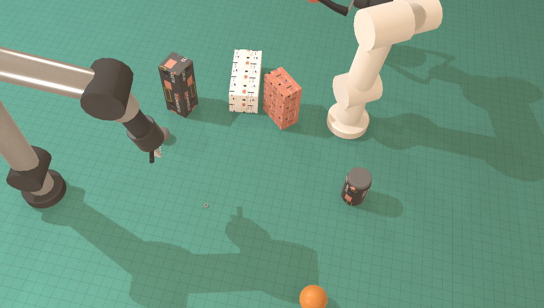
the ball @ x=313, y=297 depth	1.09m
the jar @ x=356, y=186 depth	1.22m
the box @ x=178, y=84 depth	1.32m
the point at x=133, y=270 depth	1.18m
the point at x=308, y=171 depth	1.36m
